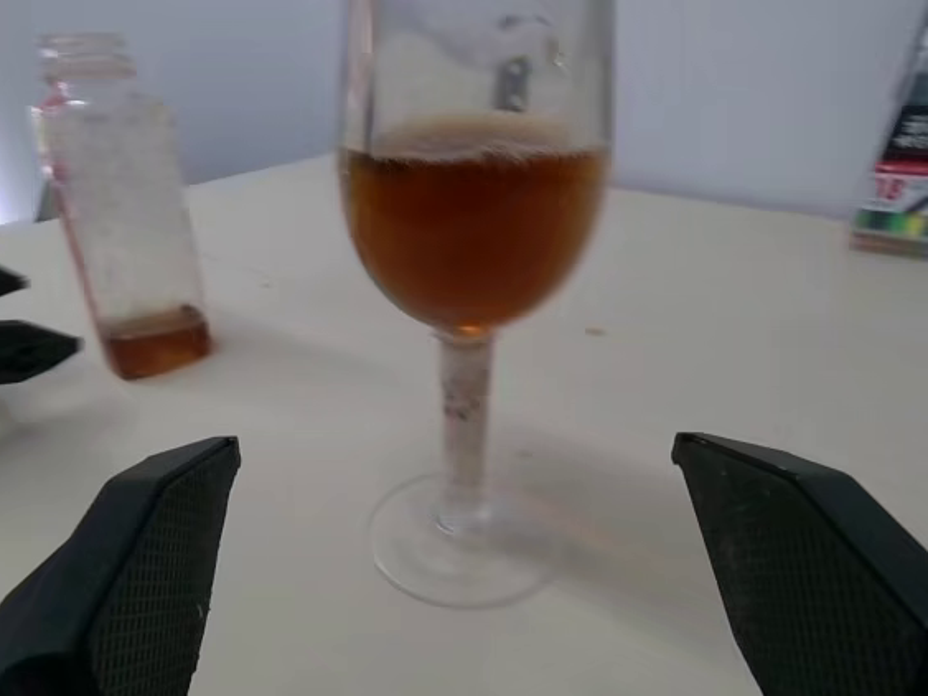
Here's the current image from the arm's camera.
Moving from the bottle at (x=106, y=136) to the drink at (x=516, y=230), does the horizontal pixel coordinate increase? Yes.
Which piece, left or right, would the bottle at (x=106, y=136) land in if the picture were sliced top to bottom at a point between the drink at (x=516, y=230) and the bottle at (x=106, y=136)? Left.
